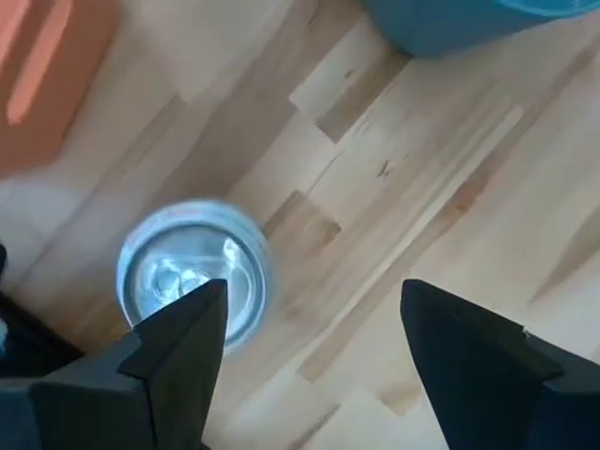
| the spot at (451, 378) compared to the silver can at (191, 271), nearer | The spot at (451, 378) |
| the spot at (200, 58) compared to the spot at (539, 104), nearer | The spot at (200, 58) |
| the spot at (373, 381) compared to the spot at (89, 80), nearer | The spot at (89, 80) |
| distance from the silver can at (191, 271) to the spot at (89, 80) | 6.8 inches |
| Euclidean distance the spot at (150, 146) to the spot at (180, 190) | 1.3 inches |
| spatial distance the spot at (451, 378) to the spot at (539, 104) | 11.3 inches |
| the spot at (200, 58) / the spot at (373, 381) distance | 10.2 inches |
